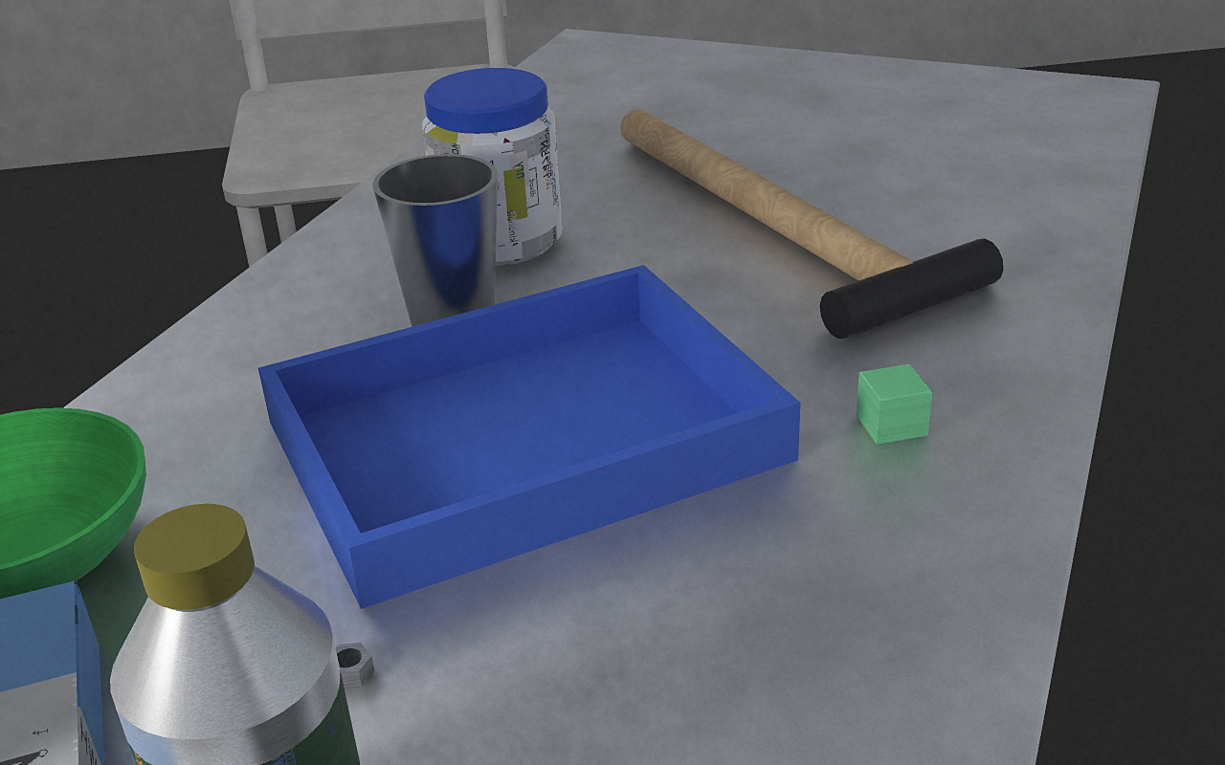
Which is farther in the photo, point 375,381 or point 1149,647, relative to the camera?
point 1149,647

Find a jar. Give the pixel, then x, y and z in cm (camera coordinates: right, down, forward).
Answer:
[508, 140], at (-6.0, -14.0, 76.5)

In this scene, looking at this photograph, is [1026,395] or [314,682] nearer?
[314,682]

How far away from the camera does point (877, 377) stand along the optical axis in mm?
640

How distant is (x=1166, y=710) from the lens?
1.54 metres

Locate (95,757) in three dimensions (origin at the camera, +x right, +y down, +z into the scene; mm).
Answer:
(-184, 134, 471)

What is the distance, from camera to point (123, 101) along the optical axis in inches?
118.89

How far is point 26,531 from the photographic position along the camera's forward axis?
23.73 inches

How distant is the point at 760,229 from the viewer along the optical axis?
83.8 cm

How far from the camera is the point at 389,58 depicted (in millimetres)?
3066

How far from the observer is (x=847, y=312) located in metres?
0.71

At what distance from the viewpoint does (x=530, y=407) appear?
67.2cm

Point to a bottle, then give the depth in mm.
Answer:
(226,656), 363 mm

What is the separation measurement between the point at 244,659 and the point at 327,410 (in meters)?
0.32

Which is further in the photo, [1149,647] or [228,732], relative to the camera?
[1149,647]

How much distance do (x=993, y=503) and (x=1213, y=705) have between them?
1128 mm

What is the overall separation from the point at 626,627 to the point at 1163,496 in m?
1.54

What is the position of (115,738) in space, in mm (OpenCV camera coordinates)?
(-188, 135, 500)

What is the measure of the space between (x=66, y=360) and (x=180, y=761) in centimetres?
212.5
